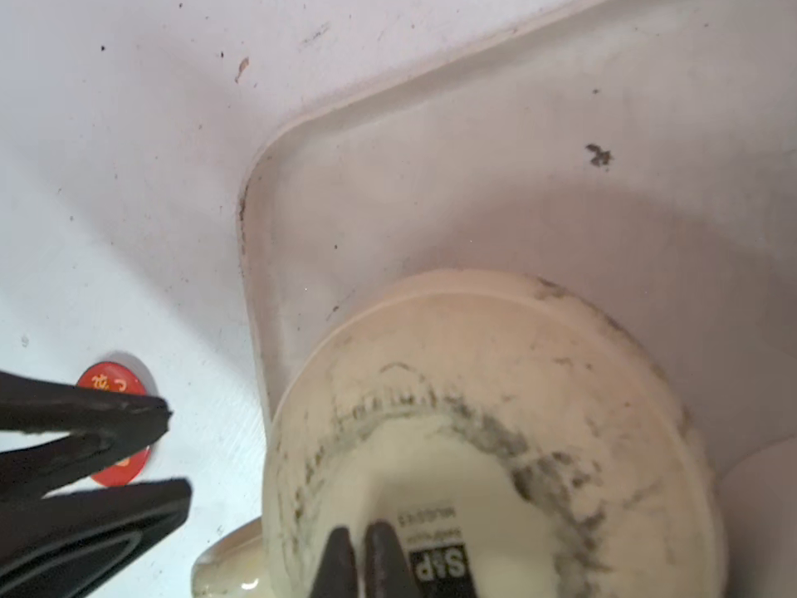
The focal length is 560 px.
Query: Camera view: the tan mug at 475,417 left or right of the gripper?
Result: right
Query: How far should I advance the hand so its fingertips are level with the tan mug at 475,417 in cm?
Result: 1.1
Query: For alignment with the tray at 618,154, how should the TCP move across and up or down in its own frame in cm?
Result: right: 8.5 and up: 3.2
Query: What's the distance to the tray from the camera position in cm?
Result: 17.2
Query: Up-down offset from the TCP line to the tan mug at 475,417, per the wrist camera in cm?
Result: up: 1.8
